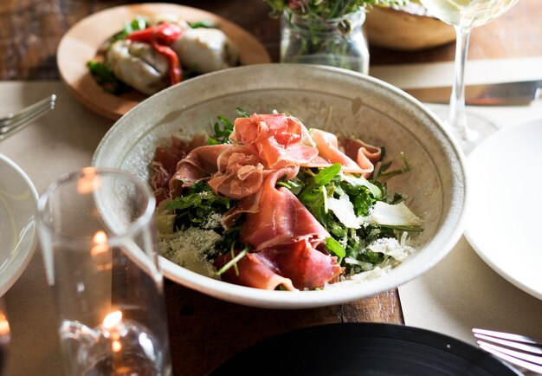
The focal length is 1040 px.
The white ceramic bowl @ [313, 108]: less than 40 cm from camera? No.
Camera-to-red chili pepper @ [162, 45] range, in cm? 100.6 cm.
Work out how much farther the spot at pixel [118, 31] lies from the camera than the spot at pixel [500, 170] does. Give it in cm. 20.7 cm.
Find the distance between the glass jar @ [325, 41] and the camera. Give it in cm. 94.6 cm.
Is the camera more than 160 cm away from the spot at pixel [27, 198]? No.
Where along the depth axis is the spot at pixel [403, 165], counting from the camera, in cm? 85.1 cm.
